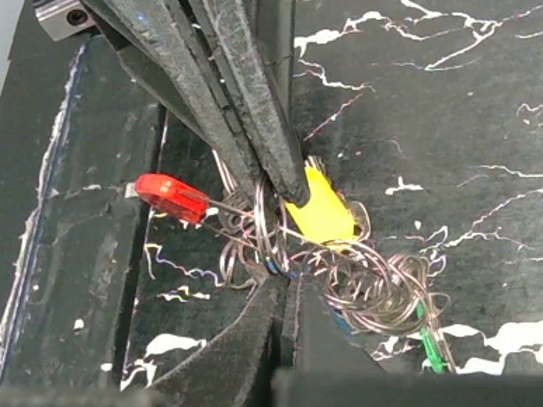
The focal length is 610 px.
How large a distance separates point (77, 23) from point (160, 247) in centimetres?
14.4

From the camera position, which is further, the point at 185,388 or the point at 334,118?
the point at 334,118

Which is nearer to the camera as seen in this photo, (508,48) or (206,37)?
(206,37)

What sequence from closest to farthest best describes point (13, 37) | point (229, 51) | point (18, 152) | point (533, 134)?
point (229, 51), point (533, 134), point (18, 152), point (13, 37)

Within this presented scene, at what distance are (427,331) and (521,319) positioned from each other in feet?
0.12

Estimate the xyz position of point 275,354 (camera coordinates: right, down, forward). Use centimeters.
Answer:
(0.1, 2.7, 11.0)

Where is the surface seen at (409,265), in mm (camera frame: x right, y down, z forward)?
(58, 26, 252)

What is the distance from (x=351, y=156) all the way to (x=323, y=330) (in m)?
0.19

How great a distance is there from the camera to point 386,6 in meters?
0.31

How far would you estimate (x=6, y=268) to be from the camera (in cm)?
34.1

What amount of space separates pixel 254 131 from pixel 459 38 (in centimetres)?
19.4

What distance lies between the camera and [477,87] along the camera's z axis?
0.27 m

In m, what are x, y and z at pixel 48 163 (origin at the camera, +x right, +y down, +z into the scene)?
(-0.128, -0.023, 0.363)

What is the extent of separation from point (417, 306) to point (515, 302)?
0.04 metres

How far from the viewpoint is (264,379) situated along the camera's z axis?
8.6cm

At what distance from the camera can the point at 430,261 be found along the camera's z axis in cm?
24.9

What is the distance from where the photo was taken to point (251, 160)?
0.13 m

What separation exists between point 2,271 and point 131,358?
10.3 cm

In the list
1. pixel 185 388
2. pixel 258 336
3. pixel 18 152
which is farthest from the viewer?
pixel 18 152

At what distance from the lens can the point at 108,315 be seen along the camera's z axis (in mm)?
305

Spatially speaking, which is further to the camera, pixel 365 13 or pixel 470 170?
pixel 365 13

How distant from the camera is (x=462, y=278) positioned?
0.791 ft

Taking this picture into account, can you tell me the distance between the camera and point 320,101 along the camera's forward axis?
30.5 cm
